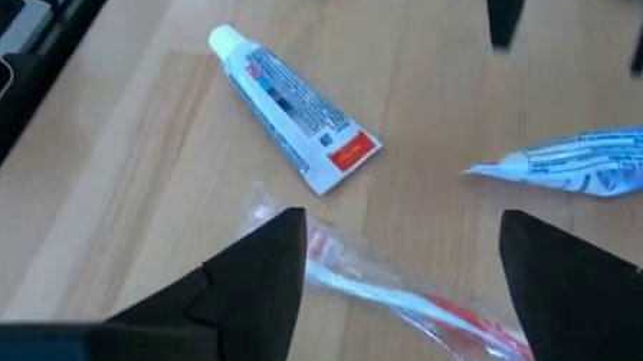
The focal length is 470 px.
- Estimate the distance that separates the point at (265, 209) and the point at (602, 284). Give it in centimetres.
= 15.4
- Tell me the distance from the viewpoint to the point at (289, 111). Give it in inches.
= 8.4
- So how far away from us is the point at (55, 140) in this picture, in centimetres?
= 24.7
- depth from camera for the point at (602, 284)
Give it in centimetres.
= 6.7
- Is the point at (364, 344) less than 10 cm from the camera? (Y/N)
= N
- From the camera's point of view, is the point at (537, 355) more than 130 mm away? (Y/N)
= N
